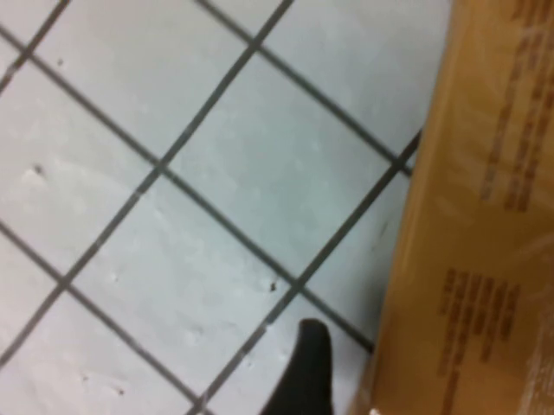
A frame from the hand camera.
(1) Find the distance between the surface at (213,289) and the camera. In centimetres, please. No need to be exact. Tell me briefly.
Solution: Close to 14 centimetres.
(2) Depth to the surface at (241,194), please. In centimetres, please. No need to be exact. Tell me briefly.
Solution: It's roughly 14 centimetres from the lens.
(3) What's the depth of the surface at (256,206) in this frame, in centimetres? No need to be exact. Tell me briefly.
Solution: Approximately 14 centimetres.
